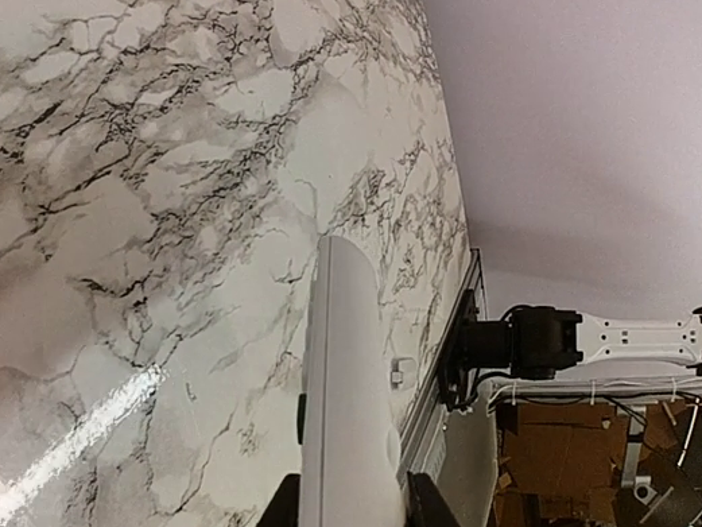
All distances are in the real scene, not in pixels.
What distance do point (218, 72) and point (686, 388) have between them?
868 mm

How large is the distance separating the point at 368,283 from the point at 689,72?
669 mm

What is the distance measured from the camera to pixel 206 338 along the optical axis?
0.184 meters

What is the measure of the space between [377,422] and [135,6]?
0.574 feet

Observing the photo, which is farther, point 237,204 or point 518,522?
point 518,522

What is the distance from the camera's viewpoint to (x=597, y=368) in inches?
28.12

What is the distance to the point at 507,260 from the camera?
728 millimetres

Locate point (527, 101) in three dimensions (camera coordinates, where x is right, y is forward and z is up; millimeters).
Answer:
(262, 612, 239)

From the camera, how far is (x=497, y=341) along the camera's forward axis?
53.4 cm

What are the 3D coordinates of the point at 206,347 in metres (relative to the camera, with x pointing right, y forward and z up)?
(-0.061, 0.184, -0.035)

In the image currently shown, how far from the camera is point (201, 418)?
0.177m

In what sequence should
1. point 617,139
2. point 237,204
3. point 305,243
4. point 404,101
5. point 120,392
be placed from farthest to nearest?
point 617,139 > point 404,101 > point 305,243 > point 237,204 > point 120,392

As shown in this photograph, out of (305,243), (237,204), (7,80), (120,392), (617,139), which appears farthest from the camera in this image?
(617,139)

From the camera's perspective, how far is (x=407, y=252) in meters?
0.419

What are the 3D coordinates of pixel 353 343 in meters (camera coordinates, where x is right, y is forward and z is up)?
(0.001, 0.104, -0.018)

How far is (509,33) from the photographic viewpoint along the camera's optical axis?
0.579 meters

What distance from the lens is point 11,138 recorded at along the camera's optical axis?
10.8cm

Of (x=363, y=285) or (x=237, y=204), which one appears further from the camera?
(x=237, y=204)

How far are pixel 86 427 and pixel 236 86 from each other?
0.547 ft

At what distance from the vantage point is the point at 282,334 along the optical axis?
23.5 cm

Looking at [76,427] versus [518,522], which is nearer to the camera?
[76,427]

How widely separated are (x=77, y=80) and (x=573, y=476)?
2958 millimetres

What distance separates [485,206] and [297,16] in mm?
512
